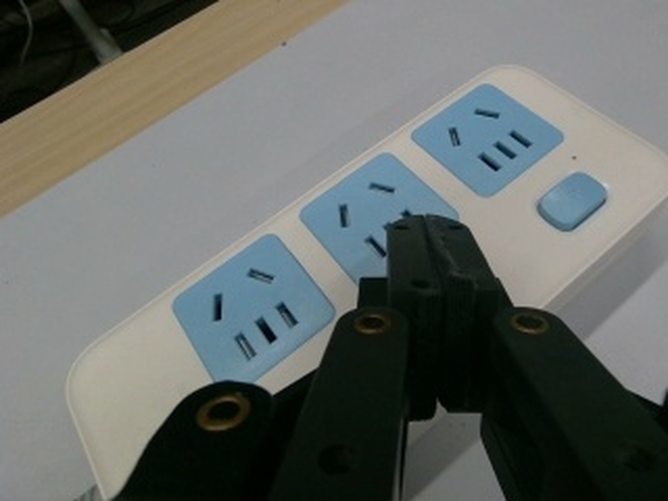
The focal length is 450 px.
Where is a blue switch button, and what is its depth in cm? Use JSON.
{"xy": [575, 199], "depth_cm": 12.2}
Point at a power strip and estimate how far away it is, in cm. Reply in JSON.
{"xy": [510, 161], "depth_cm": 13.2}
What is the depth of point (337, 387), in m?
0.060
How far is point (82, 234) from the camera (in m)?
0.175
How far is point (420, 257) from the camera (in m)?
0.090
